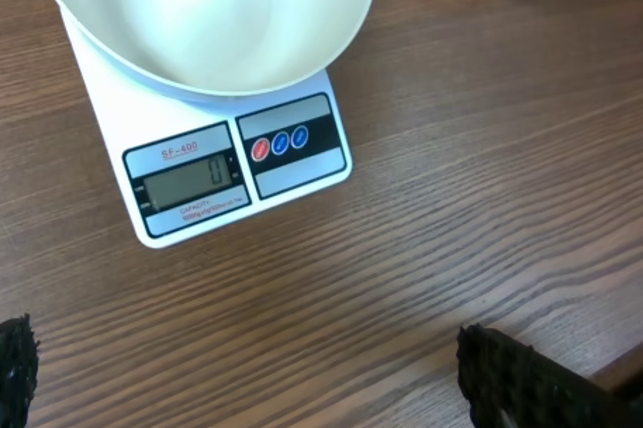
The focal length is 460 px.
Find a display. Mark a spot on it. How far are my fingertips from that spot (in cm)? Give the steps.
Where the fingertips would meet: pixel (254, 347), depth ~ 9.5 cm
Display: pixel (193, 179), depth ~ 28.2 cm
Ahead = object depth - fingertip depth = 28.2 - 9.5 = 18.7 cm
Right of the fingertips ~ -4.0 cm
Down from the fingertips ~ -3.7 cm
Straight-line distance = sqrt(ahead**2 + right**2 + down**2) = sqrt(18.7**2 + (-4.0)**2 + (-3.7)**2) = 19.5 cm
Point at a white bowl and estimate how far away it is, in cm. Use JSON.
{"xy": [224, 10], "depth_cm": 27.9}
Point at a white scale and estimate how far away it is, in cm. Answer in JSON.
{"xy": [215, 161], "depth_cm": 28.7}
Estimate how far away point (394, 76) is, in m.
0.352
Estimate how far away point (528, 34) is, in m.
0.395
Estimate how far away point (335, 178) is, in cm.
31.4
